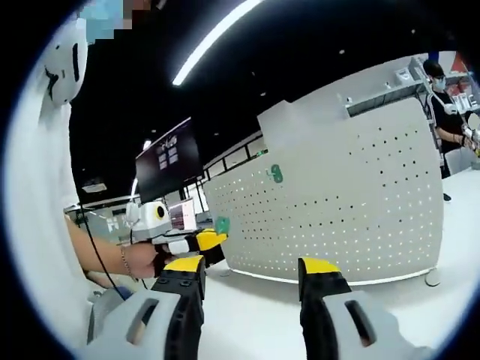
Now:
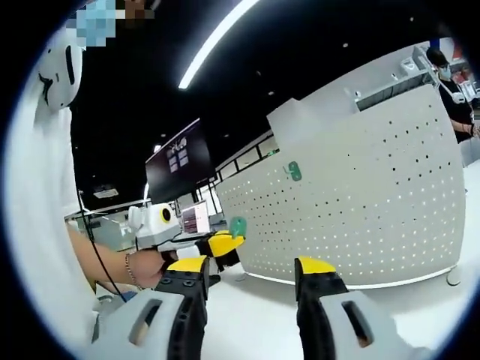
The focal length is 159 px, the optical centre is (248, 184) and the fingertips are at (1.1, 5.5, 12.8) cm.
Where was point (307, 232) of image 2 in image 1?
[288, 231]
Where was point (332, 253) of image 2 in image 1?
[311, 250]
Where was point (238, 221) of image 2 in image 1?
[223, 220]
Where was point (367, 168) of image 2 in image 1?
[352, 171]
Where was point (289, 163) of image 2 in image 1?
[272, 166]
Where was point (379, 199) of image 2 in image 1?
[365, 200]
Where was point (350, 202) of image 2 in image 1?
[334, 202]
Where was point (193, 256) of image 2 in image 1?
[184, 250]
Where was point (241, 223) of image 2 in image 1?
[225, 222]
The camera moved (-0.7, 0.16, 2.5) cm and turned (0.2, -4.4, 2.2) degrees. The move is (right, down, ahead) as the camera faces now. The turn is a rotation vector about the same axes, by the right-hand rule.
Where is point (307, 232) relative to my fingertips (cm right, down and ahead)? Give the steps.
Match in image 1: (288, 231)
Lens distortion: small
Corrected for the turn = (288, 231) rotated by (-0.2, 4.4, -2.2) degrees = (303, 231)
Shift in x = 303 - 307 = -4 px, too small to triangulate
Depth ≈ 34.4 cm
Right of the camera ≈ 13.9 cm
Down from the camera ≈ 11.4 cm
Offset = (right, down, depth) - fingertips = (13.9, 11.4, 34.4) - (1.1, 5.5, 12.8) = (12.8, 5.9, 21.6) cm
If I closed now, would that point be between the fingertips? no
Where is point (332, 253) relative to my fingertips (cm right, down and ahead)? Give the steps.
Match in image 1: (311, 250)
Lens distortion: too large to triangulate
Depth ≈ 30.0 cm
Right of the camera ≈ 18.9 cm
Down from the camera ≈ 15.6 cm
Offset = (right, down, depth) - fingertips = (18.9, 15.6, 30.0) - (1.1, 5.5, 12.8) = (17.8, 10.1, 17.2) cm
If I closed now, would that point be between the fingertips? no
